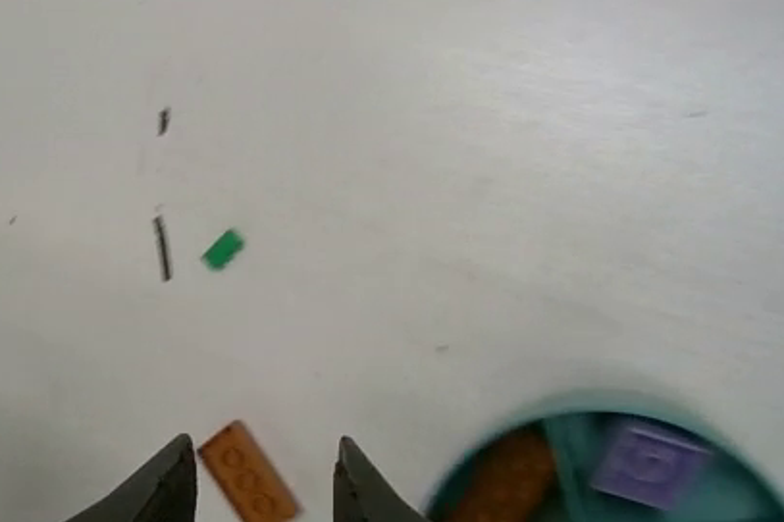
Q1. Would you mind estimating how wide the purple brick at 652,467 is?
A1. It measures about 3.5 centimetres.

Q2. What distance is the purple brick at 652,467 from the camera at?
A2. It's roughly 29.6 centimetres from the lens.

